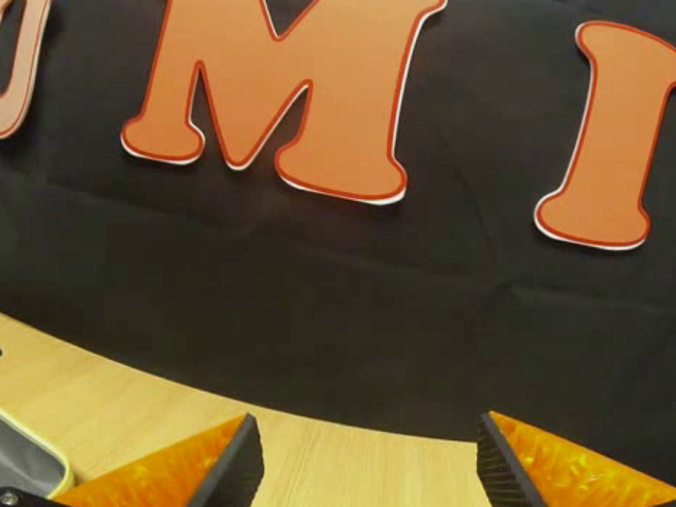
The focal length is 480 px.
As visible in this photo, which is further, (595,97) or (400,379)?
(400,379)

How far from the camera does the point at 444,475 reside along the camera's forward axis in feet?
1.798

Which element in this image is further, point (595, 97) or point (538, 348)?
point (538, 348)

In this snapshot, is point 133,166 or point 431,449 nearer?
point 133,166

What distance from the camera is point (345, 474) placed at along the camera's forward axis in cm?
53.3

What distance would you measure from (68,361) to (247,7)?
0.652 meters

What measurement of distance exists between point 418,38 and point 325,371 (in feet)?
1.596

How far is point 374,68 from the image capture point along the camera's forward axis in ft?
1.522

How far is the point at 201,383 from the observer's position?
0.658m

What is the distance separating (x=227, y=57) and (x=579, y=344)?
598mm

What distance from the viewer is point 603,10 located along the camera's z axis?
16.02 inches

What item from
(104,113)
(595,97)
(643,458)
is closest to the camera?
(595,97)

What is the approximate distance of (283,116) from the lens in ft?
1.620

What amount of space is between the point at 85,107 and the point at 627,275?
744 mm

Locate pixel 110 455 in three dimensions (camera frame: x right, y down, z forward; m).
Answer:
(-0.279, 0.285, 0.467)

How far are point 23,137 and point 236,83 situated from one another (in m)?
0.359

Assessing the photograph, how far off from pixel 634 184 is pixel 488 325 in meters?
0.268

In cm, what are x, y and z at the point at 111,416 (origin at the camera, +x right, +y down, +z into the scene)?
(-31.2, 25.9, 54.9)

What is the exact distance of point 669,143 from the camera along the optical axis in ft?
1.444

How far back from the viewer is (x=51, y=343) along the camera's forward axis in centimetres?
68.9

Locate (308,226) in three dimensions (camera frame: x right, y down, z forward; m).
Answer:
(-0.035, -0.036, 0.538)

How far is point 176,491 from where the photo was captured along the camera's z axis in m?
0.099

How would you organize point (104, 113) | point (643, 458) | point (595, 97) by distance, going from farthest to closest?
point (643, 458)
point (104, 113)
point (595, 97)
